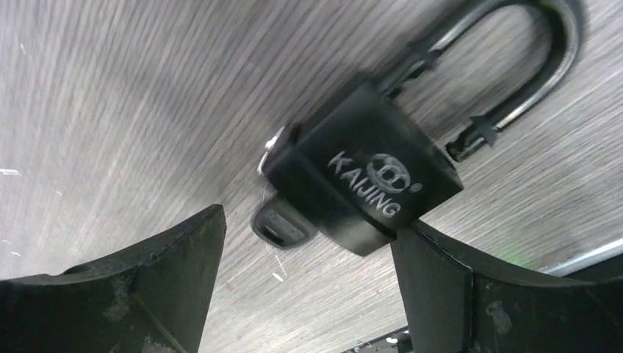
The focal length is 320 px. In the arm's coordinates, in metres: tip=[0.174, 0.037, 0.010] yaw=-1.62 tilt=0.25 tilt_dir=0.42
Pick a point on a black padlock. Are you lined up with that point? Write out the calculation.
Black padlock: at (360, 170)
Spot straight below the gripper: (306, 213)
Error right in the picture ≈ 0.021 m
Error up in the picture ≈ 0.042 m
Picture right, in the arm's axes = (cos(yaw), sin(yaw)) = (cos(-1.62), sin(-1.62)) = (-0.049, -0.999)
Picture up, in the arm's axes = (-sin(yaw), cos(yaw)) = (0.999, -0.049)
Move = error right × picture right + error up × picture up = 0.021 × (-0.049, -0.999) + 0.042 × (0.999, -0.049) = (0.041, -0.023) m
New position = tip + move = (0.174, 0.037) + (0.041, -0.023) = (0.215, 0.014) m
Distance to move = √(0.041² + (-0.023)²) = 0.047 m
Lined up (within 0.02 m)? 0.047 ≥ 0.02, so no
